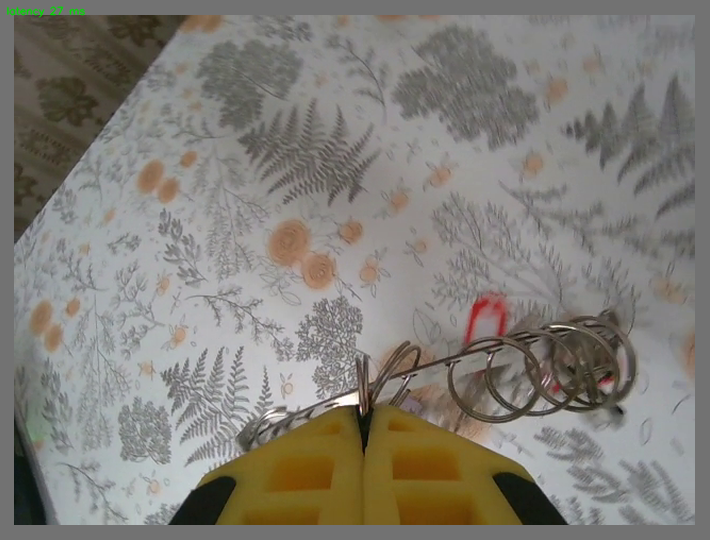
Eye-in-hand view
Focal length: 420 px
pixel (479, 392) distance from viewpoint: 9.8 inches
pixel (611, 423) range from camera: 8.6 inches
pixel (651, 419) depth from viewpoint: 8.3 inches
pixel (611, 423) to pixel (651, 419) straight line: 0.7 inches
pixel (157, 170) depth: 17.7 inches
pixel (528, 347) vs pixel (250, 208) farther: pixel (250, 208)
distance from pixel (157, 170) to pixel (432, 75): 12.1 inches
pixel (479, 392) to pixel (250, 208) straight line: 9.7 inches
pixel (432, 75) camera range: 13.1 inches
